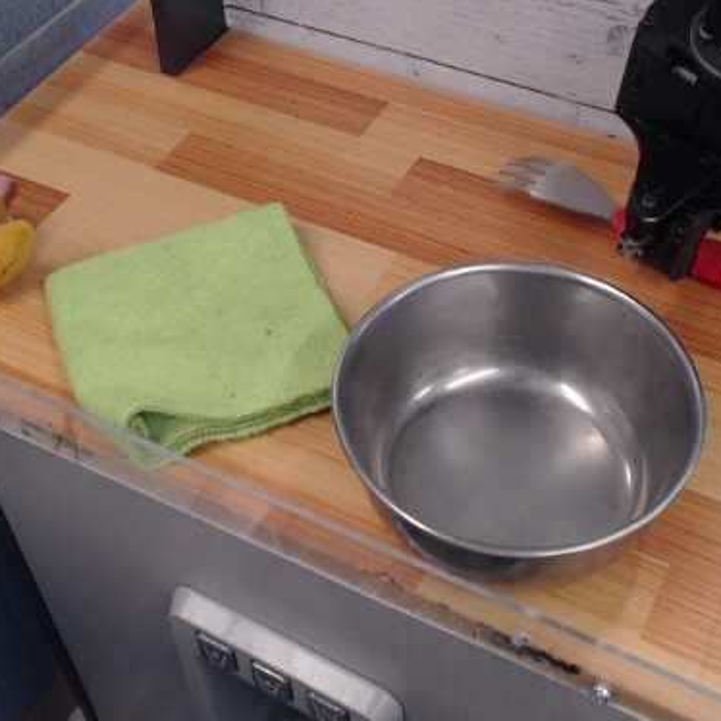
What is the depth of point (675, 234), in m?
0.431
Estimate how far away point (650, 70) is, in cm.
41.0
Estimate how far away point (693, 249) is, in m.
0.439
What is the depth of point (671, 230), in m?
0.431
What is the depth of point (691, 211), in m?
0.424
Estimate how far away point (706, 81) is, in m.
0.396
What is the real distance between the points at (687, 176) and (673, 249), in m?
0.035
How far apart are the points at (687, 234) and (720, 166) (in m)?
0.027
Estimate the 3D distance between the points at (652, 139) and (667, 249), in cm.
5.2
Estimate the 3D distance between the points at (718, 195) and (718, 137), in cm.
7.1
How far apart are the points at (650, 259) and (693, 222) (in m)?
0.047
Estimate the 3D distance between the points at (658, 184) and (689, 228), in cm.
2.4
